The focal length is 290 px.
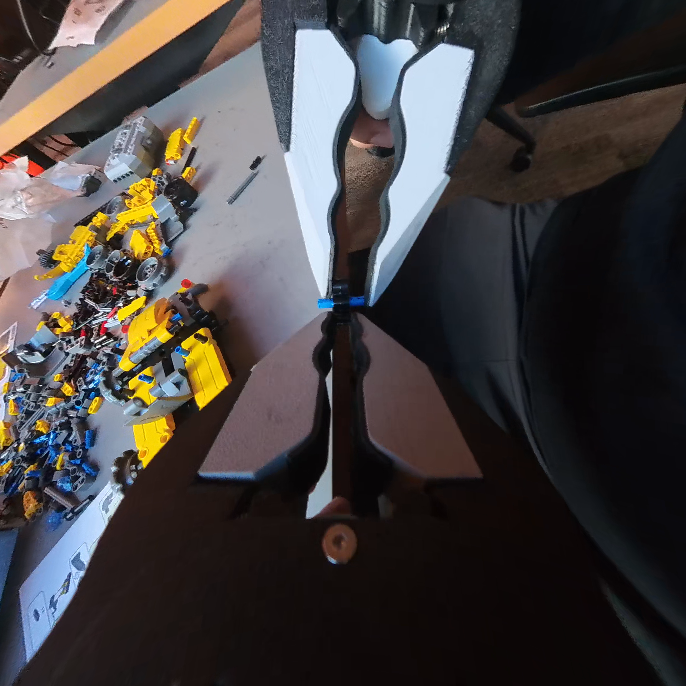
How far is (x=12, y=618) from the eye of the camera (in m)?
0.222

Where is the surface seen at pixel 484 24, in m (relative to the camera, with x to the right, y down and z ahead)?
(0.050, -0.114, 0.103)

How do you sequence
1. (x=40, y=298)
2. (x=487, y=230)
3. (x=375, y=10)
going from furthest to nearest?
1. (x=40, y=298)
2. (x=487, y=230)
3. (x=375, y=10)

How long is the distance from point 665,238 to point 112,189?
62.0cm

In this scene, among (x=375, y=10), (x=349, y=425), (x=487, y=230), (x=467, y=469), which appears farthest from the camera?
(x=487, y=230)

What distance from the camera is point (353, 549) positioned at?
0.050 metres

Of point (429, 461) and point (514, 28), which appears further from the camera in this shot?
point (514, 28)

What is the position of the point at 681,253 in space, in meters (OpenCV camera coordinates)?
(0.145, -0.038, 0.123)

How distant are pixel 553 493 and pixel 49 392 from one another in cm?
40.8

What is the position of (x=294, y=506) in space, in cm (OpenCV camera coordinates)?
(-2.7, 9.3, 16.3)

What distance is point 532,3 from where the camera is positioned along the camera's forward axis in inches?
6.64

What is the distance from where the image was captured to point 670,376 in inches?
4.82

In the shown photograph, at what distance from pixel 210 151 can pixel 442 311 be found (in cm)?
35.4

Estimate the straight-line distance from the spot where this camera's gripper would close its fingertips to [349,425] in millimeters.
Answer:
79

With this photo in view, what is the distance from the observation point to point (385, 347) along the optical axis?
106mm

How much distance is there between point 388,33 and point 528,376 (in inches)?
8.62

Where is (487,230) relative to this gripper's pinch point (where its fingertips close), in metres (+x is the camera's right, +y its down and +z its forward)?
(0.146, -0.098, 0.137)

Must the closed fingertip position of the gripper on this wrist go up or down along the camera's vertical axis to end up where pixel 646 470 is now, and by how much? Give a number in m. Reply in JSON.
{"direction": "down", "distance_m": 0.074}

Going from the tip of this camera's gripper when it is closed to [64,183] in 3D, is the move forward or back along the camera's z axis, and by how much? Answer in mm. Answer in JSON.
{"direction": "forward", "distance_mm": 312}

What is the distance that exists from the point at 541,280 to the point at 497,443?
215 mm

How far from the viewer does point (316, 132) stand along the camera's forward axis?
11.9 centimetres

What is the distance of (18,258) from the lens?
1.351ft

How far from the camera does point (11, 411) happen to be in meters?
0.317

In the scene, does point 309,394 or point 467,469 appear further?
point 309,394

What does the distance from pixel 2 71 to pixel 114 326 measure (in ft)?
2.380

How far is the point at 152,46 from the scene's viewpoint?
43.0cm
